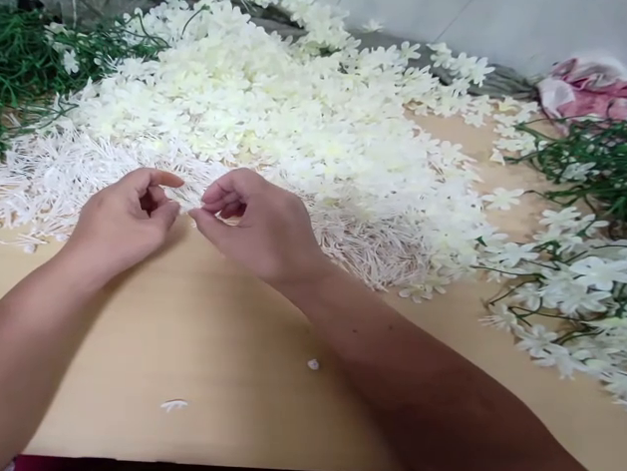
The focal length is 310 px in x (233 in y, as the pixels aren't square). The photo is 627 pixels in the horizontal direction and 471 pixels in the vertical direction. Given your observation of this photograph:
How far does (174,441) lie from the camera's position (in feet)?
0.608

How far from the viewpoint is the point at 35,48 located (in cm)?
27.2

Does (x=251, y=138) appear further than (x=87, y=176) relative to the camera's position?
Yes

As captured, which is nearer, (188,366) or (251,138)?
(188,366)

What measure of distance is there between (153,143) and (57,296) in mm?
214

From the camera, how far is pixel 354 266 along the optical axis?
32.2 cm

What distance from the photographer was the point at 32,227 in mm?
205

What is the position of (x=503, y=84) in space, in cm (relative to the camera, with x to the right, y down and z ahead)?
(24.0, -27.2, 57.3)

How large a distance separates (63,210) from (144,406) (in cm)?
22.0

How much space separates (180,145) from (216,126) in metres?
0.047

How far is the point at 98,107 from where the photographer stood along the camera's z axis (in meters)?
0.262

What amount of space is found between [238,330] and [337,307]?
3.50 inches

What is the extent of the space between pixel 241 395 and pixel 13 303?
18.2 cm

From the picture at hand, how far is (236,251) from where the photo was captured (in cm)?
20.2

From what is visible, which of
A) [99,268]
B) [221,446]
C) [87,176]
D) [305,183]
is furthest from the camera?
[305,183]

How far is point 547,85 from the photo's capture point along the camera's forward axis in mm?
595

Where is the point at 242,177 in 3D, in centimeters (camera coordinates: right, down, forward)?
(-4.4, -5.1, 20.6)

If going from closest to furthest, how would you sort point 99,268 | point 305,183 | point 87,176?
point 99,268, point 87,176, point 305,183

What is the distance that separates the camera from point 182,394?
20.2 cm

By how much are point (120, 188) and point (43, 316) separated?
11.8 cm

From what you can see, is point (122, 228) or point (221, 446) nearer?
point (122, 228)

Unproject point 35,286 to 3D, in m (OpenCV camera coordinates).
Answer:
(-0.159, 0.039, 0.143)

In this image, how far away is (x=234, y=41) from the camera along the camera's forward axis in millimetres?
333
